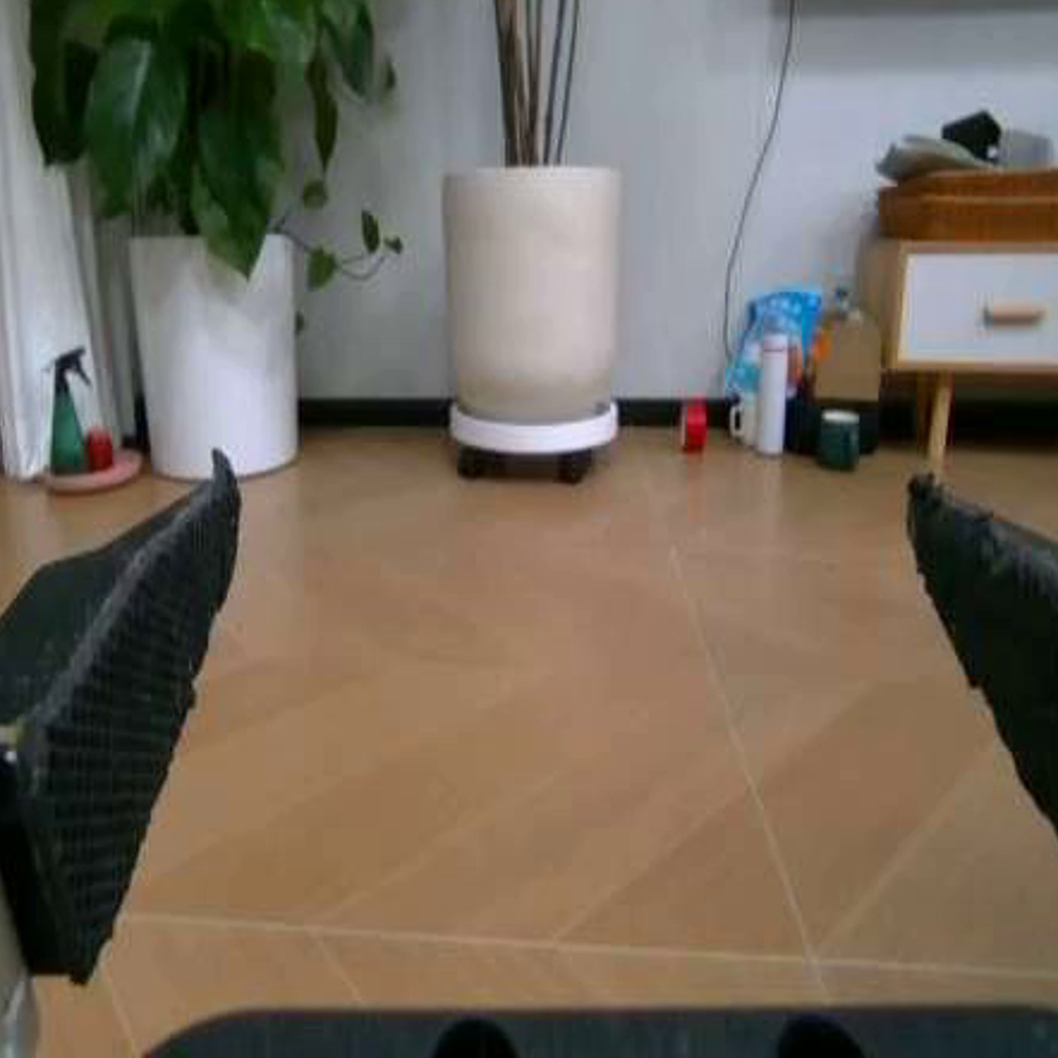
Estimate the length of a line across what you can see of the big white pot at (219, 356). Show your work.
True size ≈ 33.9 cm
Opposite edges: (141, 358), (292, 355)
Apparent size = √((292 - 141)² + (358 - 355)²) = 151 px
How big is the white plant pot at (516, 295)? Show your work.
True size ≈ 37.3 cm
Opposite edges: (448, 295), (616, 295)
Apparent size = 616 - 448 = 168 px
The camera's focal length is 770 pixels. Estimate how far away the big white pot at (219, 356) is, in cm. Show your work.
Depth = focal length × true size / apparent size = 770 × 33.9 / 151 = 172.9 cm
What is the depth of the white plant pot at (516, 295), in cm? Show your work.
Depth = focal length × true size / apparent size = 770 × 37.3 / 168 = 171.0 cm
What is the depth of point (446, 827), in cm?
76.0
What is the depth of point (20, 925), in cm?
7.5
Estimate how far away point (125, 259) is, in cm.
202.7
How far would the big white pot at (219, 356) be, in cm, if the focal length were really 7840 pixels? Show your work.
Depth = focal length × true size / apparent size = 7840 × 33.9 / 151 = 1760.1 cm
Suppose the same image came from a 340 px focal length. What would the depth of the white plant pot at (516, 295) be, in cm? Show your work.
Depth = focal length × true size / apparent size = 340 × 37.3 / 168 = 75.5 cm
